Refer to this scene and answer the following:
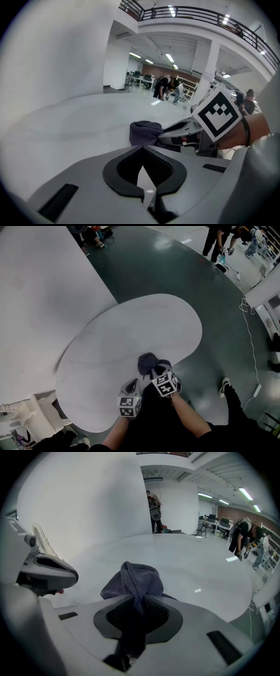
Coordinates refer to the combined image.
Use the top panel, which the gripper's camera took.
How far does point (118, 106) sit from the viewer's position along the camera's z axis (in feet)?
1.06

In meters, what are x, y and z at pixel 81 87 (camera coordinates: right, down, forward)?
(-0.341, -0.142, 0.320)

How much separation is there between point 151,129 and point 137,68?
220.33 inches

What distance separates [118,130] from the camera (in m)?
0.20

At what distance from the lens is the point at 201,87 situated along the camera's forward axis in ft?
4.25

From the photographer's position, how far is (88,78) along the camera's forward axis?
0.33m

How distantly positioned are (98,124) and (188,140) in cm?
25.0

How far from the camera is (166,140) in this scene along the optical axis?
15.5 centimetres

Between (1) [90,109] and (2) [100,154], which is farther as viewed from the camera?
(1) [90,109]

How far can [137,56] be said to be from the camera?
3.92 meters

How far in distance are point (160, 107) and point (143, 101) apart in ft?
0.36

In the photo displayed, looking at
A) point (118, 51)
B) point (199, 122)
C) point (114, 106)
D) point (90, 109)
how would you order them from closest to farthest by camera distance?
point (199, 122)
point (90, 109)
point (114, 106)
point (118, 51)

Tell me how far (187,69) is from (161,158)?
6.34 metres

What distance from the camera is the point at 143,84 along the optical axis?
4.61 m

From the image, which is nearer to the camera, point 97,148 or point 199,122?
point 199,122

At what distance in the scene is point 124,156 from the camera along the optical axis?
0.07 m

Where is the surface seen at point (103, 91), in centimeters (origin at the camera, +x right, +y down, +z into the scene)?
(-26.7, -14.6, 45.3)
